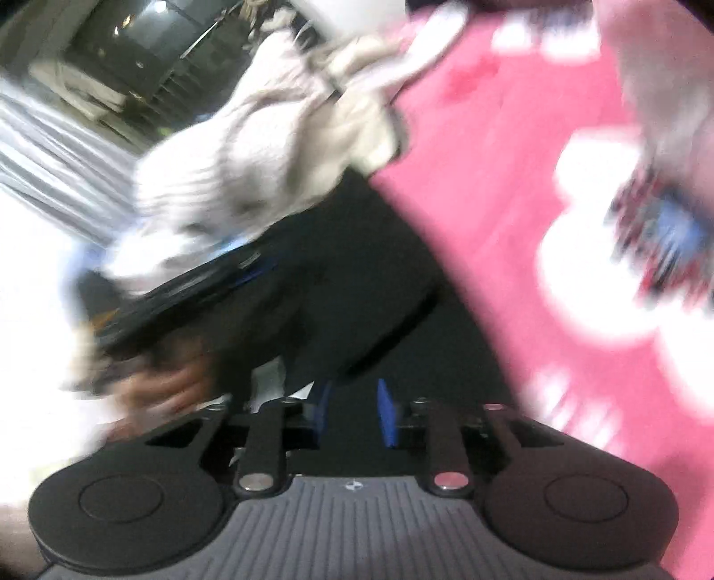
Work out how far the black garment at (357, 290) is from the knit sweater at (250, 156). I need it in centimeters.
Answer: Straight line: 22.5 centimeters.
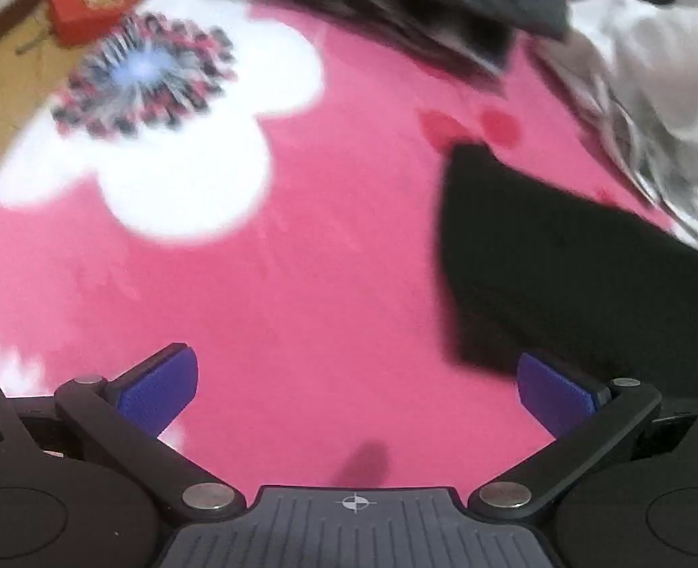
Work out how far the pink blanket at (289, 275) is from pixel (286, 63). I need it in centimeters.
Answer: Straight line: 16.1 centimeters.
